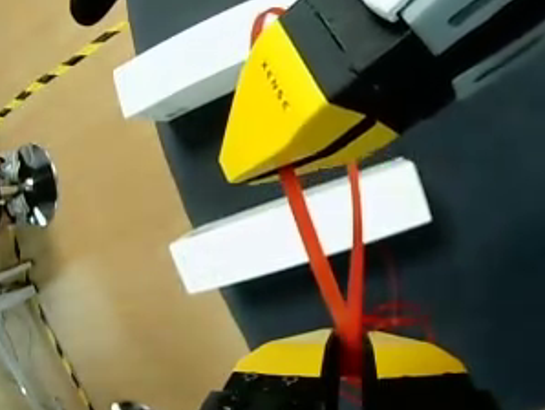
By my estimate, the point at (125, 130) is 141.1 cm from the camera.
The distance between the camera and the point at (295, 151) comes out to 9.3 cm.
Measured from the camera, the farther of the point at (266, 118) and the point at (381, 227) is the point at (381, 227).
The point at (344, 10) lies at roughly 6.9 cm from the camera.
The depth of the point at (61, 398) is 182.6 cm.
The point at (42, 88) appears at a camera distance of 149.4 cm.
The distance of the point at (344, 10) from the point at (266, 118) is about 3.2 cm.
